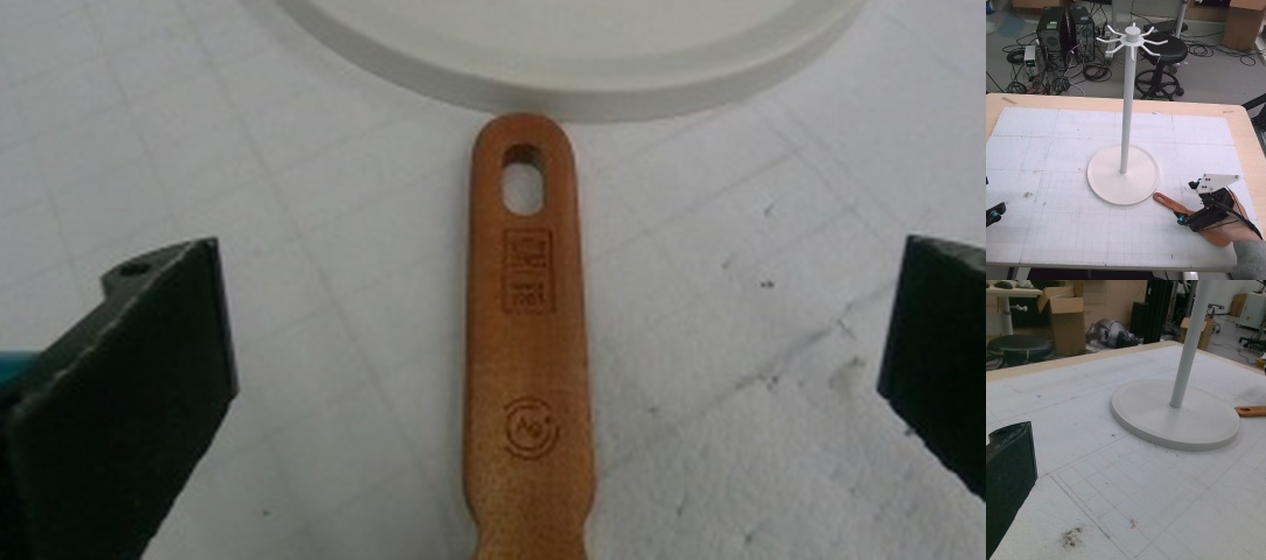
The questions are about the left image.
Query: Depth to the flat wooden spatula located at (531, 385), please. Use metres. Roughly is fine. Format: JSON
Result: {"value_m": 0.14}
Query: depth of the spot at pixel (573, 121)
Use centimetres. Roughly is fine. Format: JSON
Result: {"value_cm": 18}
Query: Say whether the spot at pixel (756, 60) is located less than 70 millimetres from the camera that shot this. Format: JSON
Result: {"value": false}
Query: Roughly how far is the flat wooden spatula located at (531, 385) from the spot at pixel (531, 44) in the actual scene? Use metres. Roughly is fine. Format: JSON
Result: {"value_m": 0.09}
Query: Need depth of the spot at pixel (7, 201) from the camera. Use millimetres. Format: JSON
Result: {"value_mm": 161}
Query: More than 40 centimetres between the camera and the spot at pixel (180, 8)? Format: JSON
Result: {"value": false}
